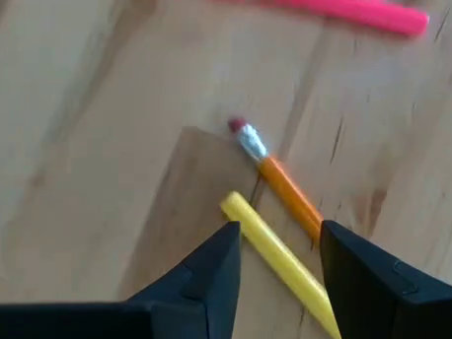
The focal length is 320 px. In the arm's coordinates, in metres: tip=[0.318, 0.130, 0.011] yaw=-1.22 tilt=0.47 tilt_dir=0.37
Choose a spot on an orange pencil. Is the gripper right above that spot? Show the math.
Orange pencil: pixel (286, 195)
Going straight down, the gripper lands at: (277, 229)
Gap right in the picture ≈ 0.004 m
Gap up in the picture ≈ 0.013 m
Picture right, in the arm's axes = (cos(yaw), sin(yaw)) = (cos(-1.22), sin(-1.22)) = (0.344, -0.939)
Picture up, in the arm's axes = (-sin(yaw), cos(yaw)) = (0.939, 0.344)
Move = gap right × picture right + gap up × picture up = 0.004 × (0.344, -0.939) + 0.013 × (0.939, 0.344) = (0.014, 0.001) m
Goal = tip + move = (0.318, 0.130) + (0.014, 0.001) = (0.332, 0.131) m
Length of the move = √(0.014² + 0.001²) = 0.014 m
Lined up (within 0.02 m)? 0.014 < 0.02, so yes
